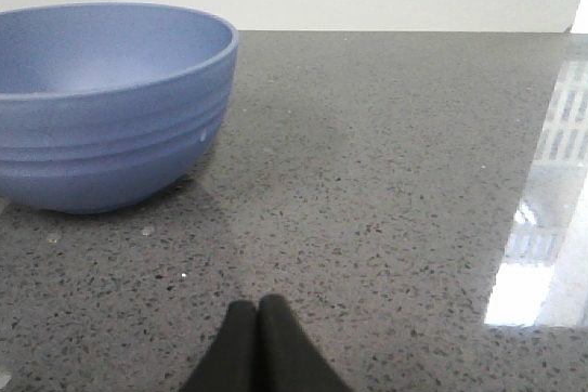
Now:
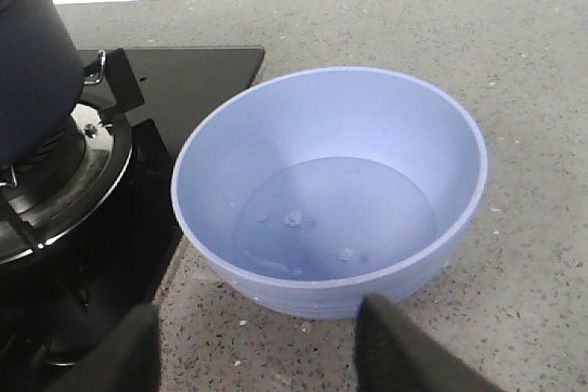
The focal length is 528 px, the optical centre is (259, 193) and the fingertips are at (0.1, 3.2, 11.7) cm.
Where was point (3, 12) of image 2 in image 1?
out of view
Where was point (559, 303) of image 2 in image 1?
[319, 203]
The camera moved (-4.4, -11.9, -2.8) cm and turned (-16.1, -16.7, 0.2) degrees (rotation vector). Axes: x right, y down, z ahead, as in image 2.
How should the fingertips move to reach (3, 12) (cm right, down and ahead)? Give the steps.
Match in image 1: out of view, so can't triangulate
Depth ~ 27.6 cm
Right of the camera ~ -13.2 cm
Down from the camera ~ -9.3 cm
Offset = (right, down, depth) - fingertips = (-13.2, -9.3, 27.6) - (0.1, 3.2, 11.7) = (-13.3, -12.5, 15.9) cm
Between the fingers? no
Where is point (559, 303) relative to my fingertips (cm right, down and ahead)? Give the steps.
Match in image 1: (319, 203)
Lens distortion: small
Without the rotation = (319, 203) rotated by (16.1, 16.7, -0.2) degrees = (491, 44)
Disparity in y = 44 - 303 = -259 px
Pixels from centre = 44 - 193 = -149 px
Depth = (focal length * move down - pixels from centre * move ahead) / disparity = (528 * (-11.9) - (-149) * (-2.8)) / (-259) = (-6283.2 - 417.2) / (-259) = -6700.4 / (-259) = 25.9 cm
Right of the camera ~ 14.5 cm
Down from the camera ~ 5.3 cm
Offset = (right, down, depth) - fingertips = (14.5, 5.3, 25.9) - (0.1, 3.2, 11.7) = (14.4, 2.1, 14.2) cm
Between the fingers? no
